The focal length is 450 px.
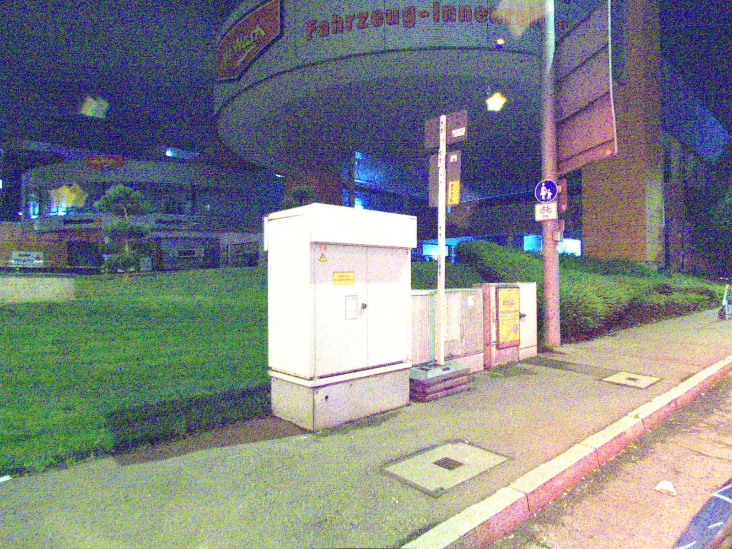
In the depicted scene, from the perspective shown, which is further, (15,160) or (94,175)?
(15,160)

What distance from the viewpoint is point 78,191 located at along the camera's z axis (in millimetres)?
53194

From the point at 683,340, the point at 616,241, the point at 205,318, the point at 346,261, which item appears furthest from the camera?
the point at 616,241

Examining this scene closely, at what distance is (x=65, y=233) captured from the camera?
56.1m

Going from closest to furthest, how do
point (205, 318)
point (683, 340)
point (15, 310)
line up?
point (15, 310) < point (205, 318) < point (683, 340)

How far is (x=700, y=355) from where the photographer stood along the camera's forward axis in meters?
7.51

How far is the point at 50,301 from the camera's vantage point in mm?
6386

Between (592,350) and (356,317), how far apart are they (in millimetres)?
5413

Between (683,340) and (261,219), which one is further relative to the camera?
(261,219)

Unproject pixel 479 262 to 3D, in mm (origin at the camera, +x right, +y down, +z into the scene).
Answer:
(3884, -401, 15556)

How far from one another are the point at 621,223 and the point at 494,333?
2211 centimetres

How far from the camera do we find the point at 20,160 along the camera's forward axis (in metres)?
53.1

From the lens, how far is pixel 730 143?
99.2 ft

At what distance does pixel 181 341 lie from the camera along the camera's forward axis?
19.4 ft

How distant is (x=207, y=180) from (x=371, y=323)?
49.6 m

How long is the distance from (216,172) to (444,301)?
4921cm

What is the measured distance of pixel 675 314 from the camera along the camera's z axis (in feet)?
46.3

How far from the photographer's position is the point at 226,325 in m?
6.93

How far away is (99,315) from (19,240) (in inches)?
2353

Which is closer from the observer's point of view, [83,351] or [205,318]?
[83,351]

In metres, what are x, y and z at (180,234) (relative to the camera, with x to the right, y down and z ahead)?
(-23.94, -4.89, 58.23)

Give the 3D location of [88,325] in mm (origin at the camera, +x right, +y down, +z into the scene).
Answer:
(-3570, 625, 5822)

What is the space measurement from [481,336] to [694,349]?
14.9 feet
